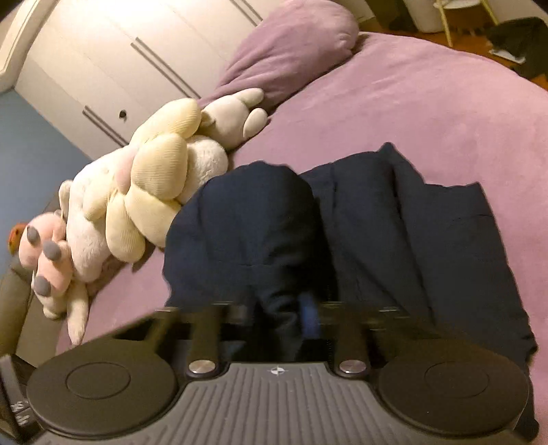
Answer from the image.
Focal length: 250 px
(1) What distance separates the purple pillow @ x=295, y=45 from the camera? (Unit: meters)
Solution: I'd estimate 0.552 m.
(2) Between pixel x=324, y=123 and the purple bed @ x=428, y=103, what's closest to the camera?
Solution: The purple bed @ x=428, y=103, I think.
(3) What's the distance from my viewpoint to the dark navy garment @ x=411, y=240? (Unit: meters)
Solution: Roughly 0.166 m.
(4) which of pixel x=154, y=390 and pixel x=453, y=114 does the camera see from farther away
Solution: The more distant is pixel x=453, y=114.
(5) camera to pixel x=240, y=102 distance pls
(Unit: meters)
Solution: It's 0.625 m away.
(6) please estimate depth for pixel x=206, y=84
(Unit: meters)
Solution: About 1.762 m.
